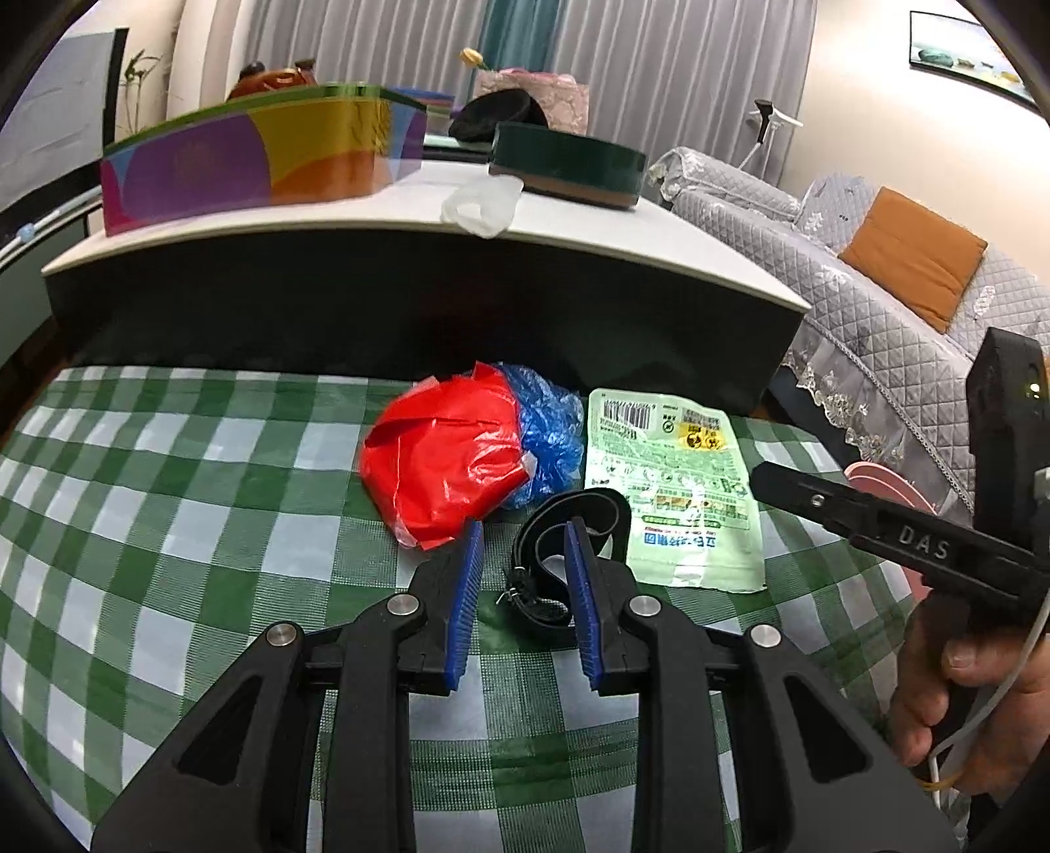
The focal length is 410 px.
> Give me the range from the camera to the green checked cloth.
0.152 metres.
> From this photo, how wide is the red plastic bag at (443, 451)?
0.070 metres.
